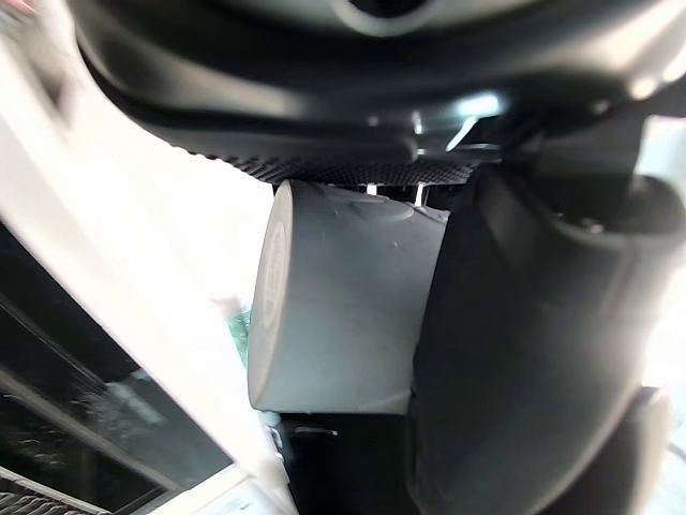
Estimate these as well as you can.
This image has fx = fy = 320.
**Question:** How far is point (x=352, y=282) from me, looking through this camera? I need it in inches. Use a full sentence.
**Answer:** The range from the camera to point (x=352, y=282) is 3 inches.

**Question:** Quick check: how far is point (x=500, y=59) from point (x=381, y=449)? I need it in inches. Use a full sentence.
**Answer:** The vector from point (x=500, y=59) to point (x=381, y=449) has a length of 3 inches.

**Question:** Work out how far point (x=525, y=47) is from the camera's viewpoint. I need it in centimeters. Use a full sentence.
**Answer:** In camera coordinates, point (x=525, y=47) has a depth of 4 centimeters.

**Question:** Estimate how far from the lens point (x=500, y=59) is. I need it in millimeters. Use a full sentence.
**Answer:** Point (x=500, y=59) sits 41 millimeters from the camera.

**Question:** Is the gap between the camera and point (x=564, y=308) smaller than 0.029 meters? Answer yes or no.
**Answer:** No

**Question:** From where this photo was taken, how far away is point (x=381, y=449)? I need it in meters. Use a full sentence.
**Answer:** In camera coordinates, point (x=381, y=449) has a depth of 0.08 meters.

